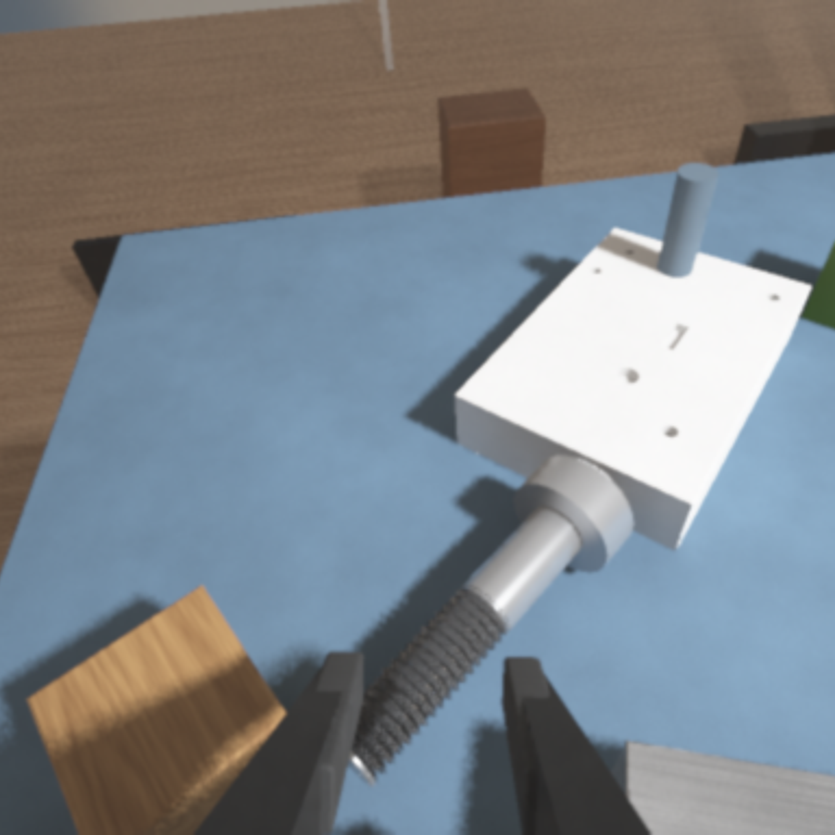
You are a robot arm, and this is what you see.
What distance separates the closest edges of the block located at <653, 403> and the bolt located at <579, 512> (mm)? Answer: 7 millimeters
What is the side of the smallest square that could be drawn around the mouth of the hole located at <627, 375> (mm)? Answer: 10 millimeters
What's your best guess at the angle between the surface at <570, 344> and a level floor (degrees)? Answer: 0°
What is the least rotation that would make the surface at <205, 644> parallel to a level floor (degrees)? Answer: 0°
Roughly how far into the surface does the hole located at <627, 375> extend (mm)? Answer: 5 millimeters
